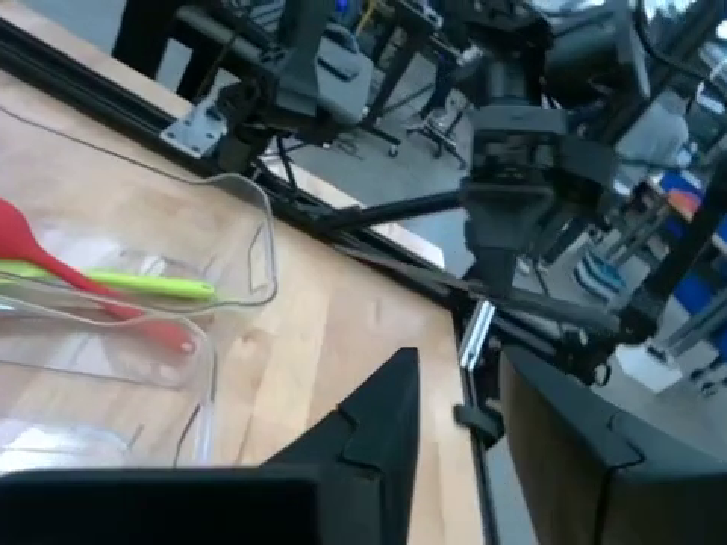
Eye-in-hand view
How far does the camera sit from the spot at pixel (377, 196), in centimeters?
328.6 cm
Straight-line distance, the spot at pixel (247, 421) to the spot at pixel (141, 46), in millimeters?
780 mm
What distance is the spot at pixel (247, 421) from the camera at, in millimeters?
394 mm
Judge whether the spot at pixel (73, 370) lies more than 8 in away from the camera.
Yes
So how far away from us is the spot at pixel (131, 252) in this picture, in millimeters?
466 mm
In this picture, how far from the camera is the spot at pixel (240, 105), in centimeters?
58.1 cm
